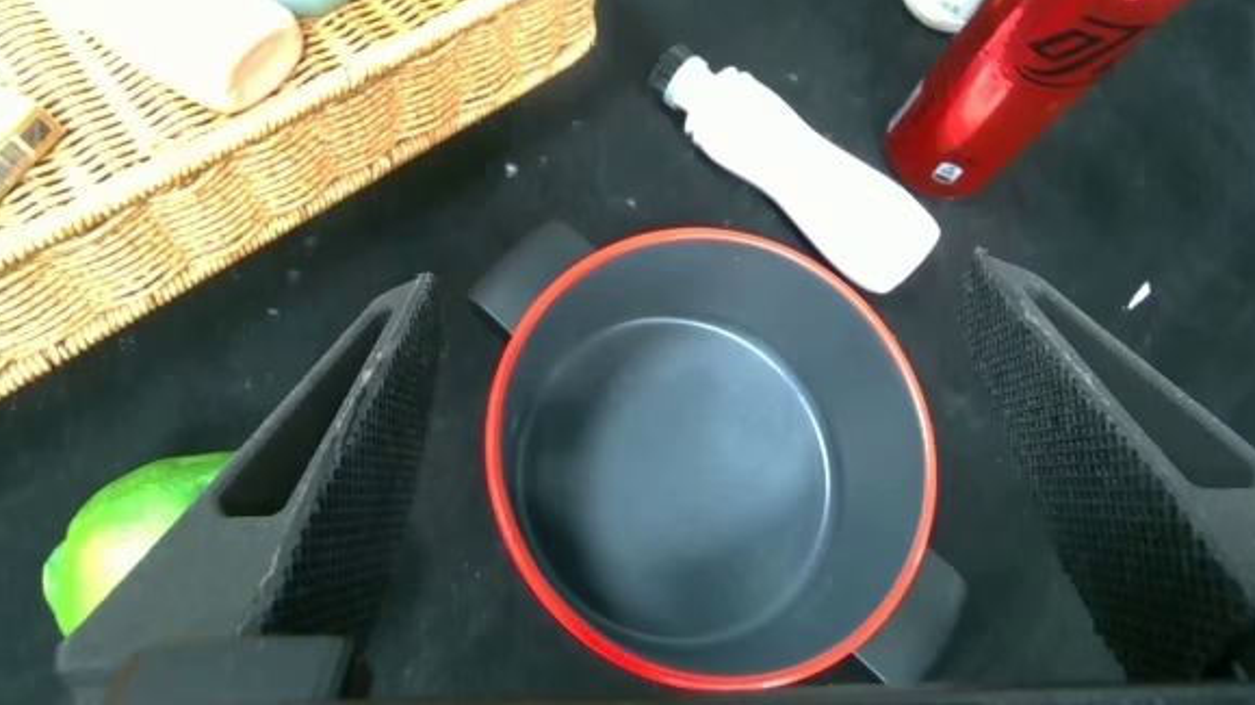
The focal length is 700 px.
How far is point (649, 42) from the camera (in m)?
0.363
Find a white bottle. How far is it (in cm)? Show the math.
Location: (863, 220)
Edge pixels: (670, 52), (913, 267)
Span in pixels = √((913 - 670)² + (267 - 52)²) = 324 px
True span ≈ 14.8 cm
Distance = focal length · true span / span in pixels = 700 · 14.8 / 324 = 32.0 cm
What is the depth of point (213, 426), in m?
0.258
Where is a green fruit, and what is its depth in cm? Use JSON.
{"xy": [131, 510], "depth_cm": 19.2}
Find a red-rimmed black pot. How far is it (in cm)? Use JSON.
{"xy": [714, 478], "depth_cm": 28.3}
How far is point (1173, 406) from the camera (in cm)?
8.4
